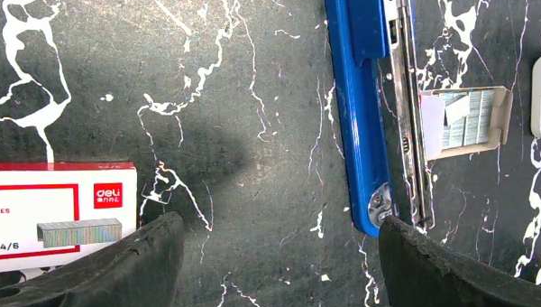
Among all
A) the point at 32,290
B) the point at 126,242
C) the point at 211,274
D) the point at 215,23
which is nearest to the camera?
the point at 32,290

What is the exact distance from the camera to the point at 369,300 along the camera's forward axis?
0.809 feet

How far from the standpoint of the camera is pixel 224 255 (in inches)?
7.60

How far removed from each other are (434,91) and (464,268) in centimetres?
16.0

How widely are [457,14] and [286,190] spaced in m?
0.147

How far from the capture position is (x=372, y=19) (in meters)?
0.175

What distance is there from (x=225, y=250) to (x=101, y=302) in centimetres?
11.2

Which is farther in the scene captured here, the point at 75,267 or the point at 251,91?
the point at 251,91

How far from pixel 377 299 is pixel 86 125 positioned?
0.662 ft

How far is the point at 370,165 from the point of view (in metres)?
0.211

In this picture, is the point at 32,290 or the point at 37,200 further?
the point at 37,200

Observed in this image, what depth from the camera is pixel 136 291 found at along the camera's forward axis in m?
0.103

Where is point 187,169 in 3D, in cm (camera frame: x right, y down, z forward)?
(-3.7, 0.7, 17.6)

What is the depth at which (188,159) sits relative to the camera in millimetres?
176

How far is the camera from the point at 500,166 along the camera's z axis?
28.0cm

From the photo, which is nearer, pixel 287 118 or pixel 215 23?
pixel 215 23

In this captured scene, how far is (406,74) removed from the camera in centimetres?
18.2

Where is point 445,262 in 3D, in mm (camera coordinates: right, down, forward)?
(43, 27, 92)

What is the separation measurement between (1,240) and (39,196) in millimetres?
19

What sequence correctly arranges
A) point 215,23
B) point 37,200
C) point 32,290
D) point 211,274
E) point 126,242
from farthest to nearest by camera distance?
point 211,274, point 215,23, point 37,200, point 126,242, point 32,290

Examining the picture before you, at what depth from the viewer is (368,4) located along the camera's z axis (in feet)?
0.573

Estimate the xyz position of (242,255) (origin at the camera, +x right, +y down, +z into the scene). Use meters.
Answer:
(-0.014, 0.052, 0.197)

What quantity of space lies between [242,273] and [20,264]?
3.89 inches
